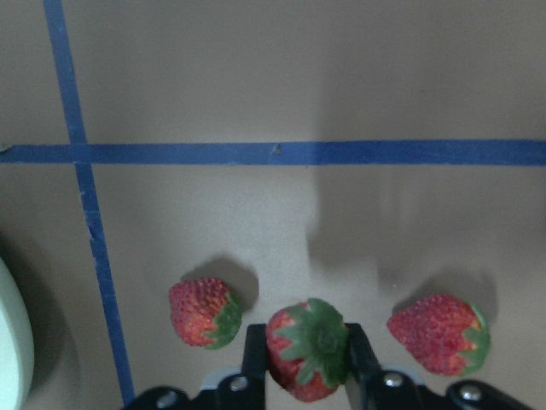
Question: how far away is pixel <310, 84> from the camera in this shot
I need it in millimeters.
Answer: Around 157 mm

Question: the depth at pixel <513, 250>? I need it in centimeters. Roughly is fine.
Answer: Around 16 cm

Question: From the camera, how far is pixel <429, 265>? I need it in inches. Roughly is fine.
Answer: Around 7 in

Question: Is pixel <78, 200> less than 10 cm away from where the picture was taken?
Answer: Nope

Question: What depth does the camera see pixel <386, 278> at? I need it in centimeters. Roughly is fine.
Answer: Around 17 cm

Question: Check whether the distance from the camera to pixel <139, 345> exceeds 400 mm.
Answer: Nope

